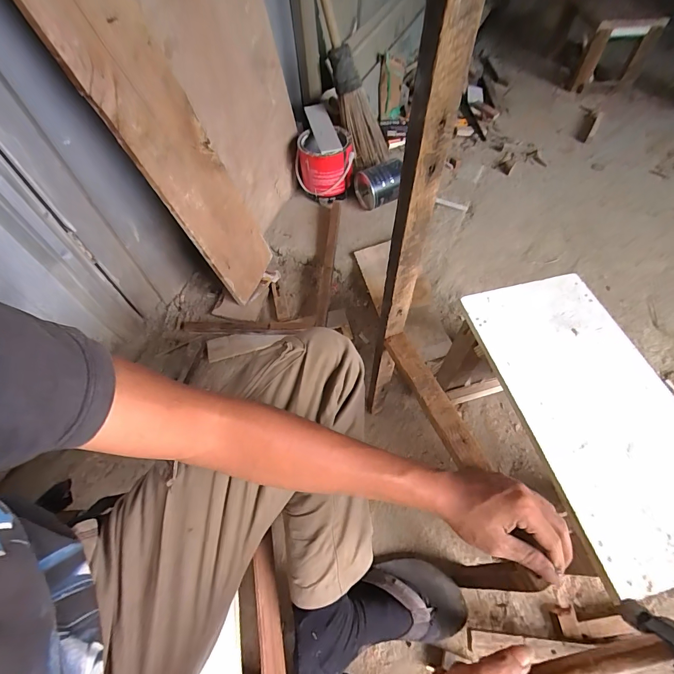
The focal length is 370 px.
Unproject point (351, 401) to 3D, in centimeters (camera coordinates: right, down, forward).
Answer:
(2.0, 8.8, 50.9)

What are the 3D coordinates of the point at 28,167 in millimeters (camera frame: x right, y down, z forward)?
(-525, -287, 628)

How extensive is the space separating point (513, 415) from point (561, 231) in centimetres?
56.4

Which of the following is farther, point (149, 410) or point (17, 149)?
point (17, 149)

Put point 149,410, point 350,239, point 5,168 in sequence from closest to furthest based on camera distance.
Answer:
point 149,410, point 5,168, point 350,239

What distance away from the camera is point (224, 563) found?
37.7 centimetres

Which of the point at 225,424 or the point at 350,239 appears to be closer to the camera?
the point at 225,424

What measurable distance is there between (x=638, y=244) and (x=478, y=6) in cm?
100.0

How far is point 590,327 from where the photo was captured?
1.900ft

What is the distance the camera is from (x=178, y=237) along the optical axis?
2.892ft

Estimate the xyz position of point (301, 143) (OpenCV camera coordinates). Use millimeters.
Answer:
(-104, -562, 1071)

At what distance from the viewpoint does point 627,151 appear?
3.765 feet

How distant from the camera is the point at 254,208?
3.366 feet

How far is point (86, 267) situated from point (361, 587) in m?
0.80

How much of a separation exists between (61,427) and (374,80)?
1.54m

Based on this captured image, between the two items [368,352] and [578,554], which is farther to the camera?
[368,352]

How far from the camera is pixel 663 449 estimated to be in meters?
0.48

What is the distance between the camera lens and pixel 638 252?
0.94 metres

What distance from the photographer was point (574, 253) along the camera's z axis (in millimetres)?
959

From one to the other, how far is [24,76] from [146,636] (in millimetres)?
780

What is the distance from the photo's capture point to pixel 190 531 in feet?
1.27

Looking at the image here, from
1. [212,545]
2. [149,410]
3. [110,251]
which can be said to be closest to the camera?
[149,410]

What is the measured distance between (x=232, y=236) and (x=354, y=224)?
0.40 meters
